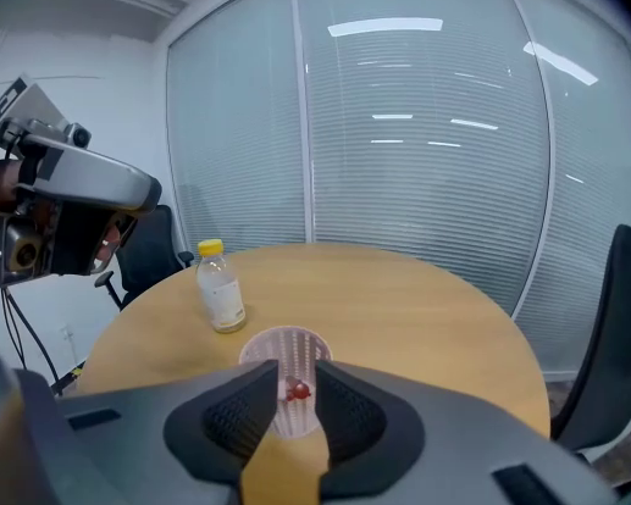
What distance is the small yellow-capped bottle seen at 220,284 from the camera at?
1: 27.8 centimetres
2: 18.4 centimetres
1
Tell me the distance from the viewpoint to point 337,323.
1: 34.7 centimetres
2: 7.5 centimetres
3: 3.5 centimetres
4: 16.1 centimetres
1
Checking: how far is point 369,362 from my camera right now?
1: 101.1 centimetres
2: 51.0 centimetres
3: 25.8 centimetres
3
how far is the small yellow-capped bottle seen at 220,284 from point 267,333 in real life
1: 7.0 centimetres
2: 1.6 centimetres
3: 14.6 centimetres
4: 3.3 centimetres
3
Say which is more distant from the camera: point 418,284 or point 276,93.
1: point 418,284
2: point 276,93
2
